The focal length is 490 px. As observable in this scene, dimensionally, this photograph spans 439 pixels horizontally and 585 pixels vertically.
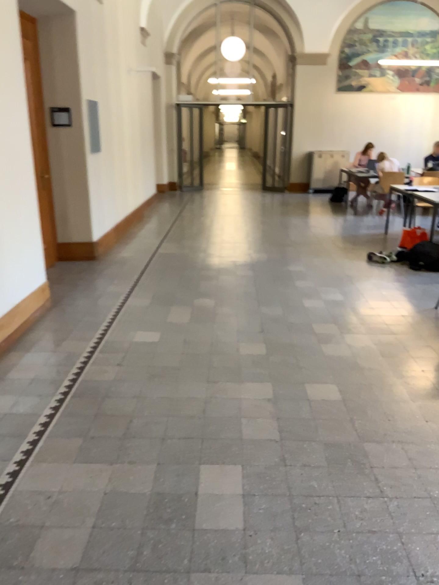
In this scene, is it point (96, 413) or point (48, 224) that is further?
point (48, 224)

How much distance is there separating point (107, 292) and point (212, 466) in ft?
8.88

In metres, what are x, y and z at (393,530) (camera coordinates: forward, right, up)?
(1.94, 0.69, -0.96)

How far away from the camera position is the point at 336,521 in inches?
77.9

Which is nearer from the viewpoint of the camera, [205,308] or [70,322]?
[70,322]

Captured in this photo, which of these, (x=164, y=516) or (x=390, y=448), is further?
(x=390, y=448)

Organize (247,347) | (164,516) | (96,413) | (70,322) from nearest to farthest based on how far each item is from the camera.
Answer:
1. (164,516)
2. (96,413)
3. (247,347)
4. (70,322)

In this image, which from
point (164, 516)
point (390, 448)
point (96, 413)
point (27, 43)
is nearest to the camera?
point (164, 516)

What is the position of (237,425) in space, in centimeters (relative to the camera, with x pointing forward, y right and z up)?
(262, 10, -74)

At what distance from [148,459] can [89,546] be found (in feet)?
1.76

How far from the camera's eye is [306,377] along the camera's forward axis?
3141mm

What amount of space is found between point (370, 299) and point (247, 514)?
298 centimetres

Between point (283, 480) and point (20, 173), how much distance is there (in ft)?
9.75

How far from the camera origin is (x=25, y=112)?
3812 mm

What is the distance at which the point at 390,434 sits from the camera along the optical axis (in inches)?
100

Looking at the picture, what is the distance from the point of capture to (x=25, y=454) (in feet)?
7.72

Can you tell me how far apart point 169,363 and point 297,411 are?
38.4 inches

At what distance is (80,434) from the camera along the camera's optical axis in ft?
8.30

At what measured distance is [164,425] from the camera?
262 cm

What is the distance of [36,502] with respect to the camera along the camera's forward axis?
2.06 meters

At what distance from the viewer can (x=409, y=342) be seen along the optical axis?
365 centimetres

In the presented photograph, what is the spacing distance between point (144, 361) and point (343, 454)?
1.50 metres

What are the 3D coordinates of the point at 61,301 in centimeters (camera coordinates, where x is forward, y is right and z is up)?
(443, -142, -14)
